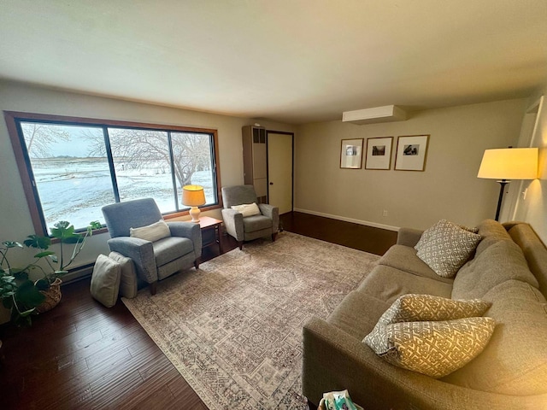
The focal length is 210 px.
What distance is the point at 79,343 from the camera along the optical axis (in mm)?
1694

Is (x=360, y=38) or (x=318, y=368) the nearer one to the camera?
(x=318, y=368)

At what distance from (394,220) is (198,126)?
157 inches

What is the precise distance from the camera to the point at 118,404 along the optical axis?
4.18 ft

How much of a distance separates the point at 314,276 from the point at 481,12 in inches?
96.9

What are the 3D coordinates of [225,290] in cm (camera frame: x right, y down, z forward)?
(-53, 95, 232)

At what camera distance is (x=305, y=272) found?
2.66 meters

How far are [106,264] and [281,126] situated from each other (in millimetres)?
4070

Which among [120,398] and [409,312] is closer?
[409,312]

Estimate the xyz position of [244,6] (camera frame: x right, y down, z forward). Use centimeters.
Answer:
(-15, -99, 104)

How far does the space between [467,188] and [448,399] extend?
371cm

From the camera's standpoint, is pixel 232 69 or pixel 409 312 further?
pixel 232 69

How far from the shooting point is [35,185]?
222cm

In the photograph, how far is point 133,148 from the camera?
290 centimetres

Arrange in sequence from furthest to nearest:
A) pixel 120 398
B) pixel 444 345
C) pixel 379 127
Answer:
pixel 379 127 > pixel 120 398 > pixel 444 345

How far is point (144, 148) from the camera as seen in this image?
300cm

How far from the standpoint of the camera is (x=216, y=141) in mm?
3701

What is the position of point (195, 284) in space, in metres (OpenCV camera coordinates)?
(-0.91, 0.92, 2.45)

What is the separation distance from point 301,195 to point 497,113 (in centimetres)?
364

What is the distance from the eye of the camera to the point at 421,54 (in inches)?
60.9

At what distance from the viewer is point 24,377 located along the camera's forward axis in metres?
1.43

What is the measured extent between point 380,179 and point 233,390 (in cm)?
402

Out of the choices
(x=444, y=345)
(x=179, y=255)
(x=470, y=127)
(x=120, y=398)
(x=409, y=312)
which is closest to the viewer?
(x=444, y=345)
